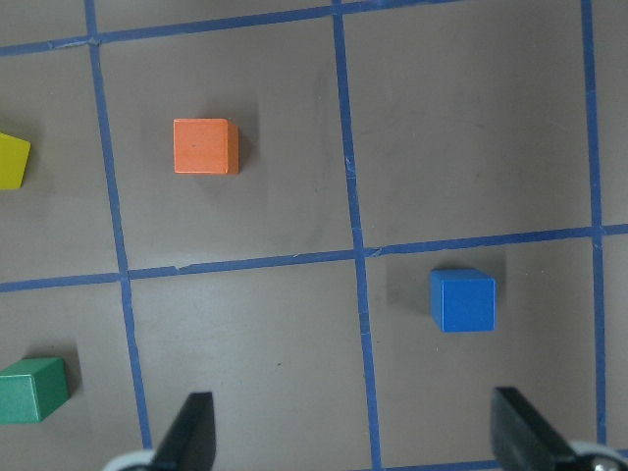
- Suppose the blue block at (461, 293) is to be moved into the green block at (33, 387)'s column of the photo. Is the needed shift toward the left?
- yes
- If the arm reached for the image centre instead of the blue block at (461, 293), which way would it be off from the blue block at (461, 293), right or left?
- left
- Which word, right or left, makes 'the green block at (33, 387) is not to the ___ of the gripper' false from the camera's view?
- left
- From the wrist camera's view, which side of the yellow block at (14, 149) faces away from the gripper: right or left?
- left
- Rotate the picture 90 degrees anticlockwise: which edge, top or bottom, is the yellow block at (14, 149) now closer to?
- bottom
